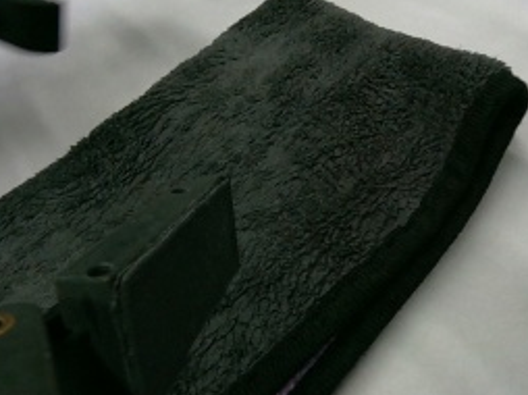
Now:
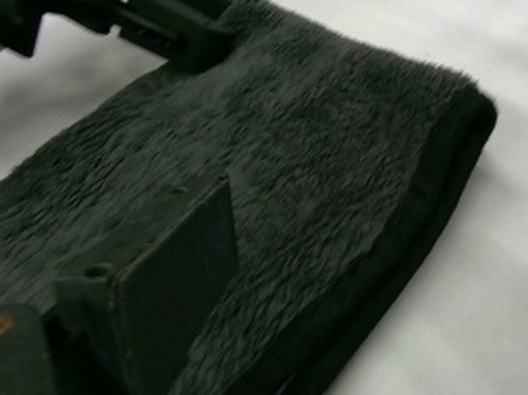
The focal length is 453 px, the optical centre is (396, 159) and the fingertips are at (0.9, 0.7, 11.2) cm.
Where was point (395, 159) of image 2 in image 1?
[431, 140]
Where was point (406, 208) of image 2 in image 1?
[441, 185]
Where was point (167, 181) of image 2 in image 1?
[214, 160]
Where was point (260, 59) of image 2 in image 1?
[300, 46]
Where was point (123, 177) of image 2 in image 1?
[173, 156]
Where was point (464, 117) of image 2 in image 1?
[498, 99]
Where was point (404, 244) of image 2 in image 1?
[439, 218]
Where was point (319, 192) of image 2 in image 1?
[357, 170]
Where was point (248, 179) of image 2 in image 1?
[289, 158]
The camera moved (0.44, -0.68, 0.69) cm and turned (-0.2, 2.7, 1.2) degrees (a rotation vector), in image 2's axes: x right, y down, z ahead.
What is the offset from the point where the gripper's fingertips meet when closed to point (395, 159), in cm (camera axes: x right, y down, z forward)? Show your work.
Same point in image 1: (431, 140)
Lens distortion: small
With the camera's turn undone = (431, 140) rotated by (0.2, -2.7, -1.2) degrees = (409, 138)
Parallax in y = 138 - 159 = -21 px
Pixels from centre = 138 - 159 = -21 px
Depth = (focal length * move down - pixels from centre * move ahead) / parallax = (453 * (-0.68) - (-21) * 0.69) / (-21) = (-308.04 - (-14.49)) / (-21) = -293.55 / (-21) = 14.0 cm
Right of the camera = (x - centre x) * depth / focal length = (395 - 396) * 14.0 / 453 = 0.0 cm
Down from the camera = (y - centre y) * depth / focal length = (159 - 159) * 14.0 / 453 = 0.0 cm
From the fingertips = (right, down, depth) - fingertips = (0.0, 0.0, 14.0) - (0.9, 0.7, 11.2) = (-0.9, -0.7, 2.8) cm
Between the fingers? no
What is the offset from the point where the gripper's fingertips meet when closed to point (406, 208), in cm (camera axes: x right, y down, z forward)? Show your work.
Same point in image 1: (441, 185)
Lens distortion: small
With the camera's turn undone = (441, 185) rotated by (0.2, -2.7, -1.2) degrees = (420, 183)
Parallax in y = 183 - 208 = -25 px
Pixels from centre = 183 - 159 = 24 px
Depth = (focal length * move down - pixels from centre * move ahead) / parallax = (453 * (-0.68) - 24 * 0.69) / (-25) = (-308.04 - 16.56) / (-25) = -324.6 / (-25) = 13.0 cm
Right of the camera = (x - centre x) * depth / focal length = (406 - 396) * 13.0 / 453 = 0.3 cm
Down from the camera = (y - centre y) * depth / focal length = (208 - 159) * 13.0 / 453 = 1.4 cm
From the fingertips = (right, down, depth) - fingertips = (0.3, 1.4, 13.0) - (0.9, 0.7, 11.2) = (-0.6, 0.7, 1.8) cm
Between the fingers? maybe
